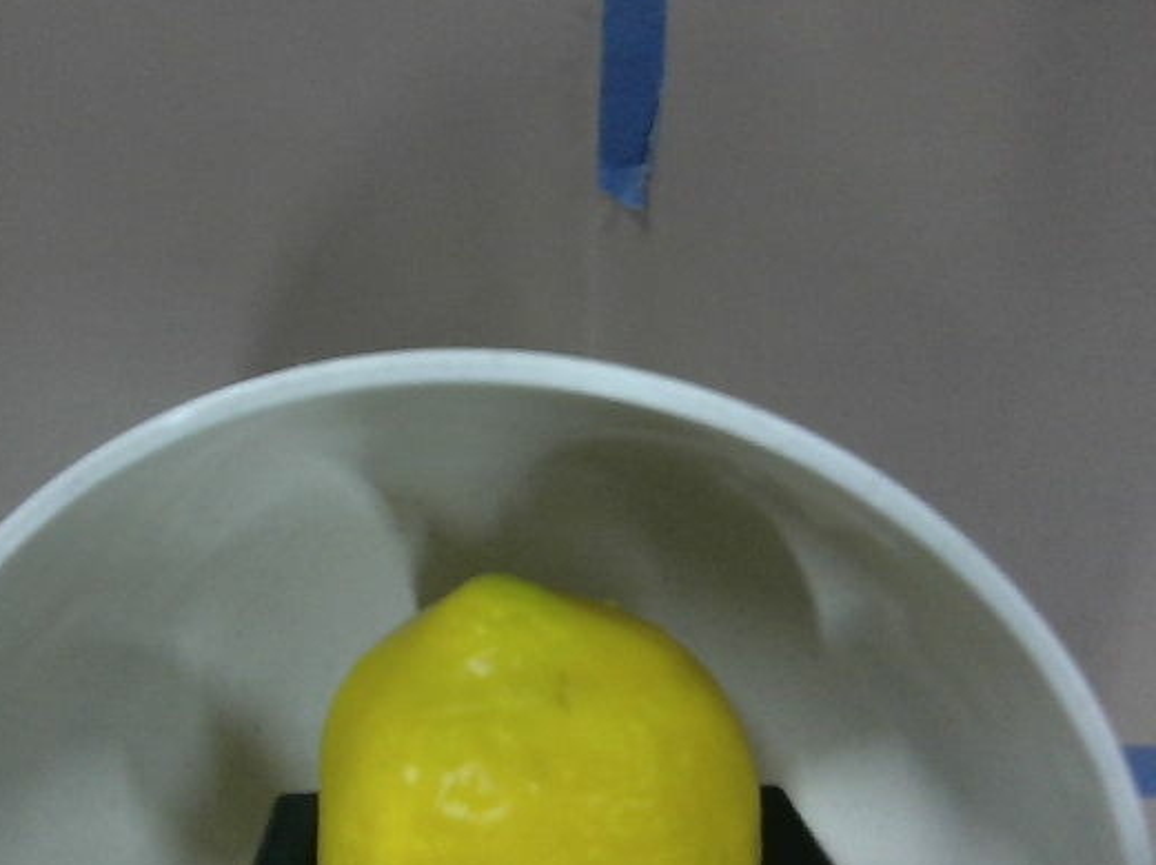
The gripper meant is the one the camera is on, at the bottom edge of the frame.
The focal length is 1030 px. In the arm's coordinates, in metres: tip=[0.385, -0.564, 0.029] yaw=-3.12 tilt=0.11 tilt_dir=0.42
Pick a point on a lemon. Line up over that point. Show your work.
Lemon: at (542, 815)
Where the gripper would land: (526, 841)
Error right in the image ~ 0.002 m
Error up in the image ~ 0.021 m
Image right, in the arm's axes = (cos(yaw), sin(yaw)) = (cos(-3.12), sin(-3.12)) = (-1.000, -0.022)
Image up, in the arm's axes = (-sin(yaw), cos(yaw)) = (0.022, -1.000)
Move = error right * image right + error up * image up = 0.002 * (-1.000, -0.022) + 0.021 * (0.022, -1.000) = (-0.002, -0.021) m
Goal = tip + move = (0.385, -0.564) + (-0.002, -0.021) = (0.383, -0.585) m
Length of the move = sqrt((-0.002)**2 + (-0.021)**2) = 0.021 m
Already lined up (within 0.02 m)? 0.021 >= 0.02, so no
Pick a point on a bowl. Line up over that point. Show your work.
Bowl: at (114, 686)
Where the gripper would land: (526, 841)
Error right in the image ~ -0.063 m
Error up in the image ~ 0.025 m
Image right, in the arm's axes = (cos(yaw), sin(yaw)) = (cos(-3.12), sin(-3.12)) = (-1.000, -0.022)
Image up, in the arm's axes = (-sin(yaw), cos(yaw)) = (0.022, -1.000)
Move = error right * image right + error up * image up = -0.063 * (-1.000, -0.022) + 0.025 * (0.022, -1.000) = (0.064, -0.024) m
Goal = tip + move = (0.385, -0.564) + (0.064, -0.024) = (0.449, -0.588) m
Length of the move = sqrt(0.064**2 + (-0.024)**2) = 0.068 m
Already lined up (within 0.02 m)? 0.068 >= 0.02, so no
